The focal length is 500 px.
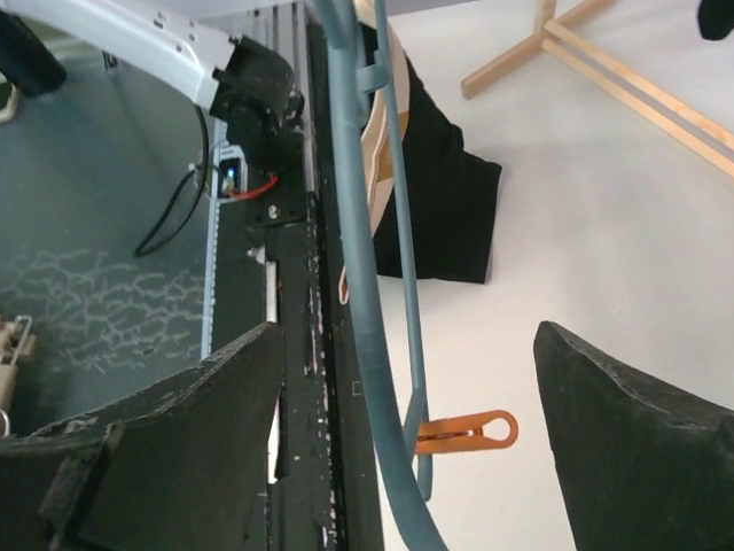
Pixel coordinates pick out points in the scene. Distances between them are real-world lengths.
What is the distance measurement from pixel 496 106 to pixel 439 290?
266 millimetres

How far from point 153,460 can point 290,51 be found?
29.16 inches

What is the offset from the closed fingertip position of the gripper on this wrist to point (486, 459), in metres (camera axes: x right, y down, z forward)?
(0.093, 0.146, 0.279)

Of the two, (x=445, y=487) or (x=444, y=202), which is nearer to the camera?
(x=445, y=487)

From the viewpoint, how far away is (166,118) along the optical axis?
0.701 m

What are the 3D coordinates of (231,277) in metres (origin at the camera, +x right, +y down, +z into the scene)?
(-0.148, 0.002, 0.562)

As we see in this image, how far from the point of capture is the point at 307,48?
2.368 feet

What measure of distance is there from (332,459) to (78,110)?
2.041 feet

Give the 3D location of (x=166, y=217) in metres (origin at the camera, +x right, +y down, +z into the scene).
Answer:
(-0.239, -0.070, 0.618)

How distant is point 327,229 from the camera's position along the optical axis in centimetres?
58.2

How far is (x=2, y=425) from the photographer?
0.499 meters

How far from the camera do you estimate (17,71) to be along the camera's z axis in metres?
0.735

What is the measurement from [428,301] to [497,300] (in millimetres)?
70

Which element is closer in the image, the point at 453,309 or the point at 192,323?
the point at 453,309

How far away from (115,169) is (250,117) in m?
0.256

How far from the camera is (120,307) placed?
0.570 m

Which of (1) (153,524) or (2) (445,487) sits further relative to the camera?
(2) (445,487)

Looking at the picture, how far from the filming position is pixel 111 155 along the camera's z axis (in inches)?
26.99

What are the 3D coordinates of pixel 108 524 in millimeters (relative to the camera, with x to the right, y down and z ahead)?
(-33, 32, 66)

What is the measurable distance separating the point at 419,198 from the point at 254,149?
0.195 m

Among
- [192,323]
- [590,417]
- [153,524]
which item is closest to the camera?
[153,524]

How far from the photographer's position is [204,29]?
0.495m

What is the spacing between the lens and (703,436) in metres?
0.064

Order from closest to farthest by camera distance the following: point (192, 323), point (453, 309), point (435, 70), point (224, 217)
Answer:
point (453, 309), point (192, 323), point (224, 217), point (435, 70)

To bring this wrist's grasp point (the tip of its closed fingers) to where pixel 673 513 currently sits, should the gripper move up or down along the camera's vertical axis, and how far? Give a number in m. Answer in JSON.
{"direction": "down", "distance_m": 0.017}

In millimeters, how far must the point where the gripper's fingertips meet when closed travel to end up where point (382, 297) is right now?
371

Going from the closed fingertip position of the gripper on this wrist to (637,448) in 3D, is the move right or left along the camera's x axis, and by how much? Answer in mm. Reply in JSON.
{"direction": "right", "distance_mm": 32}
